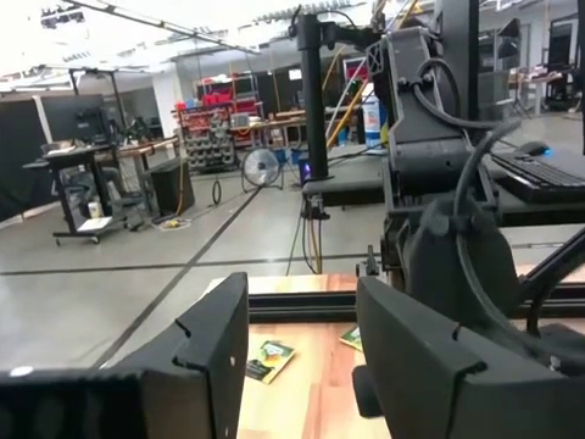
How far back is the spot at (251, 22) relative to the spot at (102, 222), as seen by the camera?
About 1.06 m
Which has the larger distance to the camera, the spot at (138, 187) or the spot at (440, 118)?
The spot at (138, 187)
Give me the direct distance from the spot at (251, 22) to the spot at (440, 118).
About 5.56 m
Find the distance between the spot at (268, 227) and the camera.
About 3.89 m
Camera-to-spot at (243, 76) range?
About 5.34 m
I want to know how far the spot at (184, 171) is from the camera.
About 4.63 m
Please give distance of the spot at (102, 222) from the spot at (243, 76).
About 2.68 m
